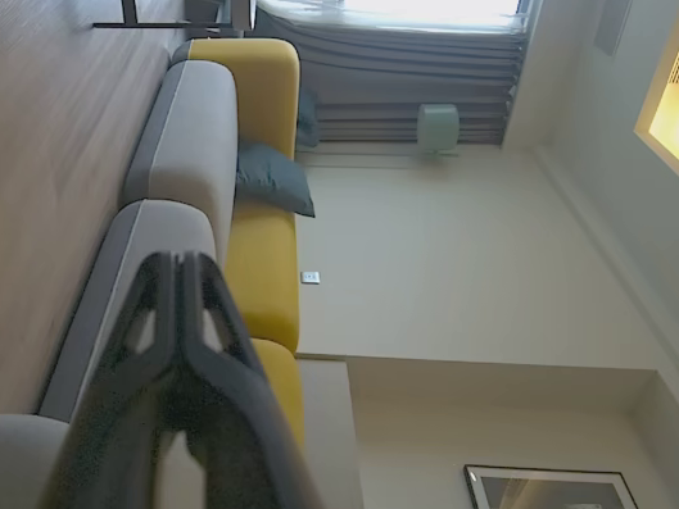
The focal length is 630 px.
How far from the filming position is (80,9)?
1.476 metres

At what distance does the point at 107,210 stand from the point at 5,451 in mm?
1204

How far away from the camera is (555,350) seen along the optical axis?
2864mm

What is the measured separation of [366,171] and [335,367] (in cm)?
157.0

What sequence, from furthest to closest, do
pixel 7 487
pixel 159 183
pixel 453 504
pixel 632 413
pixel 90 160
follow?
pixel 632 413, pixel 453 504, pixel 159 183, pixel 90 160, pixel 7 487

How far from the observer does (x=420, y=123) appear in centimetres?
395.6

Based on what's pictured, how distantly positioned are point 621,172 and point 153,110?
7.899 ft

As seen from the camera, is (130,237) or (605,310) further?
(605,310)

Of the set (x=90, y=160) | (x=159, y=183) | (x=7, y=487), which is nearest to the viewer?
(x=7, y=487)

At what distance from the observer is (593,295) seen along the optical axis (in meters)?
3.175

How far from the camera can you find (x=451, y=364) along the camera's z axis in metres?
2.768

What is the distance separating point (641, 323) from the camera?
3.055 meters

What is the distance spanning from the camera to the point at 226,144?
2373mm

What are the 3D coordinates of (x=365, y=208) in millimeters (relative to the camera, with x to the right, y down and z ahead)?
(126, -262, 3592)

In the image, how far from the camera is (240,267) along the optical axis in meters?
2.524

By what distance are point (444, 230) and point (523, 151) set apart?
42.33 inches

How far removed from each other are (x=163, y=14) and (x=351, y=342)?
64.56 inches

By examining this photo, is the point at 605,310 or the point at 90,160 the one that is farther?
the point at 605,310

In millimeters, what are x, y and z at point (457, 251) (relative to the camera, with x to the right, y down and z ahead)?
(563, -23, 3352)

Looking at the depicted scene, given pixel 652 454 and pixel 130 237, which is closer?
pixel 130 237

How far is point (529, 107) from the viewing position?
13.369ft

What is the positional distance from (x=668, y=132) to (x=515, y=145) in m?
1.076

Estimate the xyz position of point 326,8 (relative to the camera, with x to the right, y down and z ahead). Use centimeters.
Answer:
(-7.3, -147.6, 370.5)
